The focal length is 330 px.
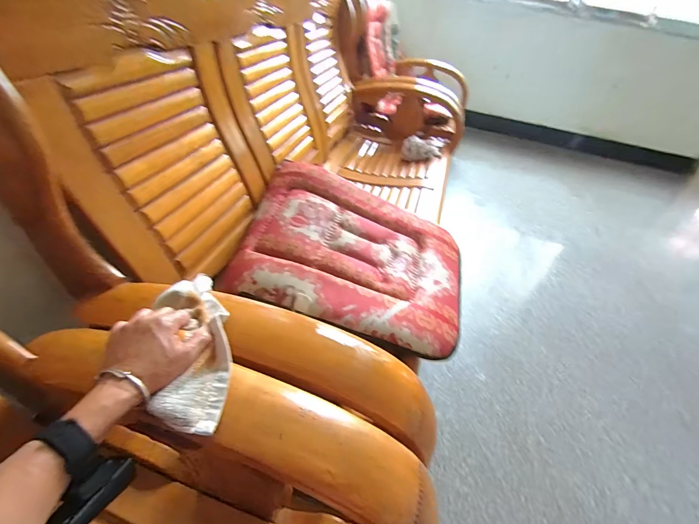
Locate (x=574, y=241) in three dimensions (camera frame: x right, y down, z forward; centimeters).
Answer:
(136.6, -12.3, 201.6)

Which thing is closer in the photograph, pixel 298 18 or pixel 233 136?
pixel 233 136

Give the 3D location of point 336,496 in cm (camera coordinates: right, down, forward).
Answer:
(-1.4, 26.4, 37.2)

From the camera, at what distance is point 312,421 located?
400 millimetres

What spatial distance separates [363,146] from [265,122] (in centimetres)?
83.1

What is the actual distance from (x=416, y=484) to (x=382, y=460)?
0.195 feet

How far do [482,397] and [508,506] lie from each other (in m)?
0.31

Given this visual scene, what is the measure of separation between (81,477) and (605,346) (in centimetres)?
172.8

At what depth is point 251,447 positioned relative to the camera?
37.7cm

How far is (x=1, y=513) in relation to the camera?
0.26 metres

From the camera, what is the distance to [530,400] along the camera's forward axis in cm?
114.5

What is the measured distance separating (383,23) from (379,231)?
192.3 centimetres

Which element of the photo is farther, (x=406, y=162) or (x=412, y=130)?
(x=412, y=130)

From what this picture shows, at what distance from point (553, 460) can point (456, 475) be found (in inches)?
12.88

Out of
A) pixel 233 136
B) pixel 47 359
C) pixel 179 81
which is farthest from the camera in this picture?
pixel 233 136

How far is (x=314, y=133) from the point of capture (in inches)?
55.61

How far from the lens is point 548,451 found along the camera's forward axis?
1.02 metres

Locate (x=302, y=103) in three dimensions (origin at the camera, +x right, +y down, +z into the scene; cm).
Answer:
(-18.4, -62.5, 130.9)

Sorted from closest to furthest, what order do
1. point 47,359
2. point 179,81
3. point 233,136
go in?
point 47,359
point 179,81
point 233,136

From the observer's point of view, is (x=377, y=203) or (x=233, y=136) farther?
(x=377, y=203)

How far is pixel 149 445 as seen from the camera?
585 millimetres

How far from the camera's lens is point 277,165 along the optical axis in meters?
1.08

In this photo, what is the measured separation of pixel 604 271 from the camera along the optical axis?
1744mm
